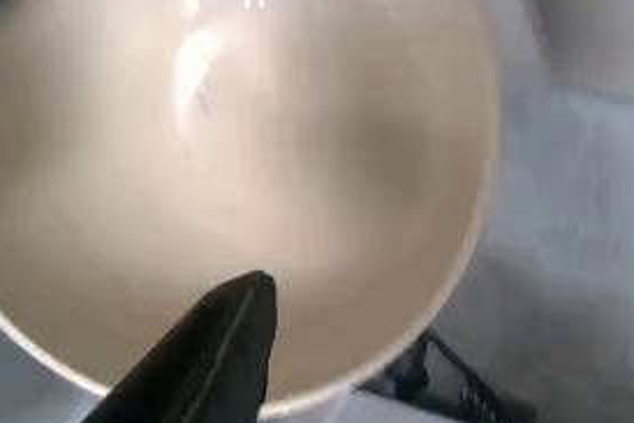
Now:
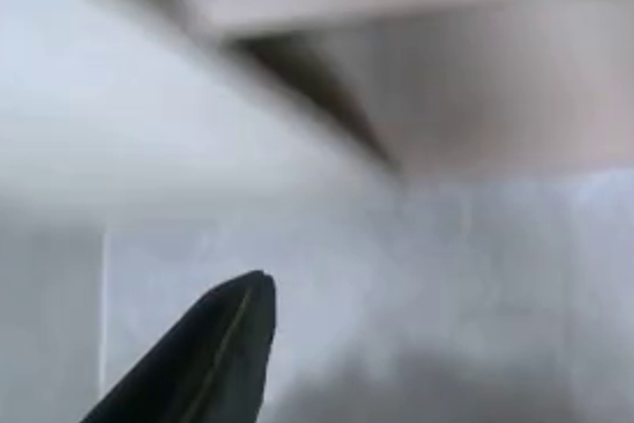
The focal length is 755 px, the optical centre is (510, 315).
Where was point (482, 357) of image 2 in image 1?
[557, 281]
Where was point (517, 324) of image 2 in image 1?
[603, 261]
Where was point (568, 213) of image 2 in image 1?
out of view
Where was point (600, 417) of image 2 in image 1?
out of view
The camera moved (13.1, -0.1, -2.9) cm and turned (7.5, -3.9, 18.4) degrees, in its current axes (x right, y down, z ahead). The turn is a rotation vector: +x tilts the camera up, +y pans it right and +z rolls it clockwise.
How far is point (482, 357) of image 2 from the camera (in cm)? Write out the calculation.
Same point in image 1: (557, 281)
Lens distortion: small
Without the rotation = (557, 281) rotated by (-7.5, 3.9, -18.4) degrees = (611, 357)
Shift in x = 611 - 482 = 129 px
Pixels from centre = 611 - 510 = 101 px
Depth = (focal length * move right - pixels from centre * move ahead) / shift = (755 * 13.1 - 101 * (-2.9)) / 129 = (9890.5 - (-292.9)) / 129 = 10183.4 / 129 = 78.9 cm
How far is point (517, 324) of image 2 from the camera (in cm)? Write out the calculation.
Same point in image 1: (603, 261)
Lens distortion: small
Without the rotation = (603, 261) rotated by (-7.5, 3.9, -18.4) degrees = (648, 323)
Shift in x = 648 - 517 = 131 px
Pixels from centre = 648 - 510 = 138 px
Depth = (focal length * move right - pixels from centre * move ahead) / shift = (755 * 13.1 - 138 * (-2.9)) / 131 = (9890.5 - (-400.2)) / 131 = 10290.7 / 131 = 78.6 cm
